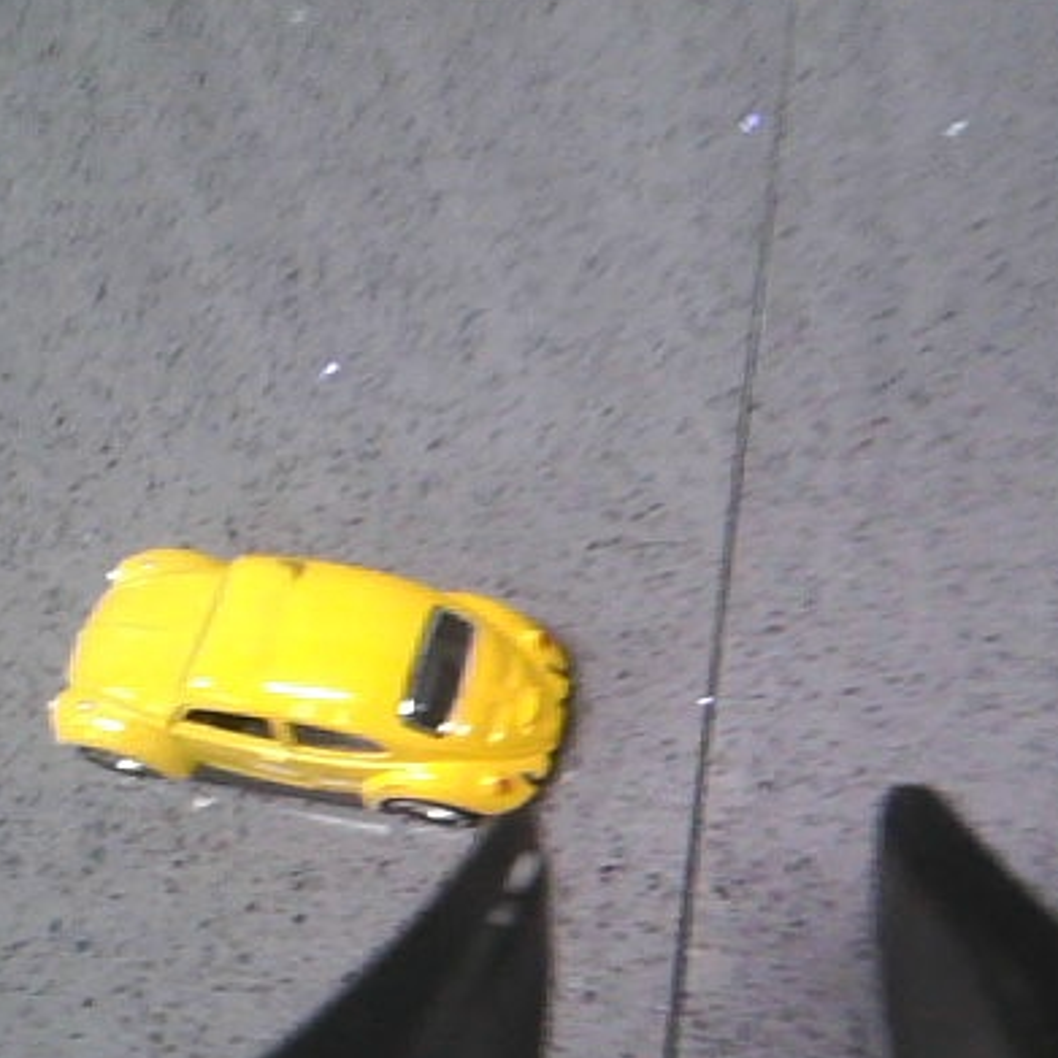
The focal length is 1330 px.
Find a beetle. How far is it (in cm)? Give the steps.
Position in the image: (317, 685)
Endpoints: (73, 642), (570, 722)
Apparent span = √((570 - 73)² + (722 - 642)²) = 503 px
Physical span ≈ 10.6 cm
Depth = focal length × physical span / apparent span = 1330 × 10.6 / 503 = 28.0 cm
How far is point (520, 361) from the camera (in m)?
0.347
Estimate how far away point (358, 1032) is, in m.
0.080
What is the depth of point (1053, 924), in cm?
9.1
